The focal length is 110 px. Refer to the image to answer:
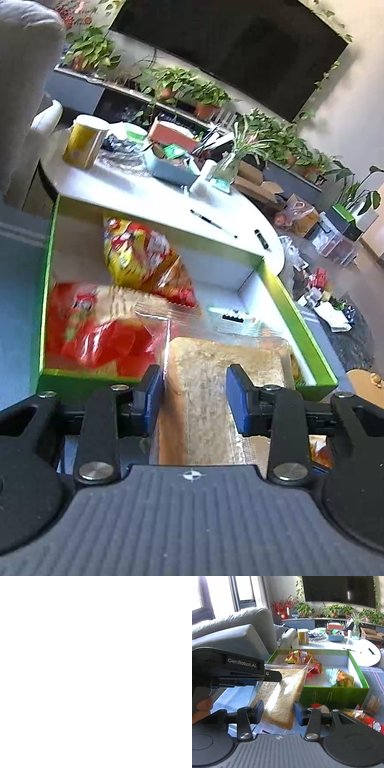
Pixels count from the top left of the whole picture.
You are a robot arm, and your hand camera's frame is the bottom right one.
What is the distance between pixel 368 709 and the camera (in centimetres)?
19.8

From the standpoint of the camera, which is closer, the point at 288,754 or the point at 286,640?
the point at 288,754

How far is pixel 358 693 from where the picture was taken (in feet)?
0.652

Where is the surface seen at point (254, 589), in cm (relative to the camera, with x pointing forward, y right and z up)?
(156.5, -55.4, 147.7)

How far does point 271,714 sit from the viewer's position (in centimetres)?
11.9

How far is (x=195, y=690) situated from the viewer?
0.084m

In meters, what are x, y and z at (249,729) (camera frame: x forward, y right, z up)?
(0.059, -0.022, -0.034)

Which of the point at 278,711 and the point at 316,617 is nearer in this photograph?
the point at 278,711

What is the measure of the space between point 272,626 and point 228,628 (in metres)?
0.207

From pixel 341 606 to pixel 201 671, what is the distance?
7.306ft

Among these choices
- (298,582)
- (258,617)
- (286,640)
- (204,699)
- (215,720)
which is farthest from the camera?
(298,582)

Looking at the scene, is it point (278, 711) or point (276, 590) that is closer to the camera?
point (278, 711)

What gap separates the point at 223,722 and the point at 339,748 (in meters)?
0.072

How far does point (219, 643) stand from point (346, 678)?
0.467 m

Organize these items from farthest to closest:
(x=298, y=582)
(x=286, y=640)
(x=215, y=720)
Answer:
(x=298, y=582), (x=286, y=640), (x=215, y=720)

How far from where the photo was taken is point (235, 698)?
29.1 cm

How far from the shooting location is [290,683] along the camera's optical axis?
14.4cm

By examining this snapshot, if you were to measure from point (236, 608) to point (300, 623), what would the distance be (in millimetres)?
1141

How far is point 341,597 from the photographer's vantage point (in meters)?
1.628

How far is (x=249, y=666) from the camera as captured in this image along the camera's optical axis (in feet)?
0.322

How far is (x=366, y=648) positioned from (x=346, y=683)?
0.682 meters

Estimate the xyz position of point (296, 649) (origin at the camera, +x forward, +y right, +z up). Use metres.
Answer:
(0.378, 0.028, 0.075)

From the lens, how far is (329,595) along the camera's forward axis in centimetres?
167.1
